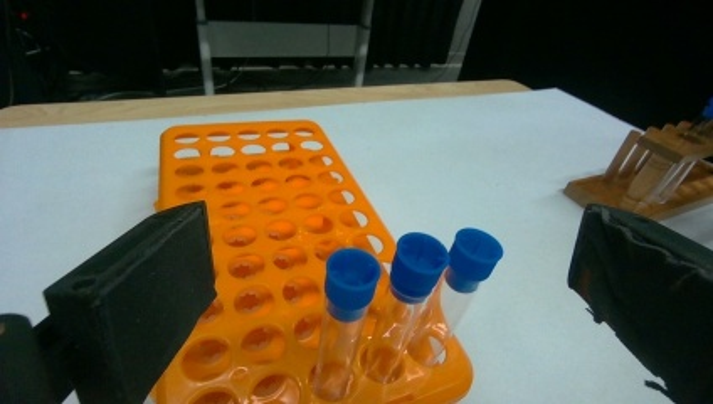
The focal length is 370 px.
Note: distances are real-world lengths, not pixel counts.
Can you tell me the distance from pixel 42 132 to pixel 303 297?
323 mm

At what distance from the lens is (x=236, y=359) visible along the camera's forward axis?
5.84 inches

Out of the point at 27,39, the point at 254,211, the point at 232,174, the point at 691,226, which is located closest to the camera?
the point at 254,211

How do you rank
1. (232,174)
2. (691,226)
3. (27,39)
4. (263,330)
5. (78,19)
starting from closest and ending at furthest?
(263,330) < (232,174) < (691,226) < (27,39) < (78,19)

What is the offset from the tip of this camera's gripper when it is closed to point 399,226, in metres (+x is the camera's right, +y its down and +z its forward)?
(0.025, 0.012, 0.188)

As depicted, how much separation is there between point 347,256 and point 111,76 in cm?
194.2

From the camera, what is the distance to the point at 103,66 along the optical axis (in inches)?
62.79

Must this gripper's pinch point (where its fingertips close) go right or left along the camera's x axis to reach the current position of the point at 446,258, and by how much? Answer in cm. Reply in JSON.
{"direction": "right", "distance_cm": 1.8}

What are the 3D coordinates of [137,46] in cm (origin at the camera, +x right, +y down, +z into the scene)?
(-88.2, -62.8, 145.3)

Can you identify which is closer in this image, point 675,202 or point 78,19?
point 675,202

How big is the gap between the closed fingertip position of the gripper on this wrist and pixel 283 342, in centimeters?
8.0

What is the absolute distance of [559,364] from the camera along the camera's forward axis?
221 mm

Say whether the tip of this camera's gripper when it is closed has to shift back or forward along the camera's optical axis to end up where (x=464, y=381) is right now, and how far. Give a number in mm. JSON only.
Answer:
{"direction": "forward", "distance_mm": 42}

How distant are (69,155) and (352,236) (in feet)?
0.89

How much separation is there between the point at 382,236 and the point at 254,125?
15.6cm

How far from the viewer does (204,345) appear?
0.497 ft

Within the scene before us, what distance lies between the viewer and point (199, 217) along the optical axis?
78 mm

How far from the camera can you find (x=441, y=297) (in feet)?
0.45

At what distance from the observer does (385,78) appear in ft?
7.89

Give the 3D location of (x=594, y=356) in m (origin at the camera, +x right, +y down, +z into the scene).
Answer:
(0.150, 0.097, 0.229)

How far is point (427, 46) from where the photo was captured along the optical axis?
8.348 ft

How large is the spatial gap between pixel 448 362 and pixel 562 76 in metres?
1.30

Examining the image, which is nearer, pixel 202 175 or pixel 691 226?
pixel 202 175

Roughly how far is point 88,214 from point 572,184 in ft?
1.40

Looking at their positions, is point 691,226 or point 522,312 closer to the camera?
point 522,312

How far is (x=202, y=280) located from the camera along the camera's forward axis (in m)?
0.08

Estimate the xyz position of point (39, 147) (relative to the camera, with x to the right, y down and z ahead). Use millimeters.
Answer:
(-275, -48, 314)
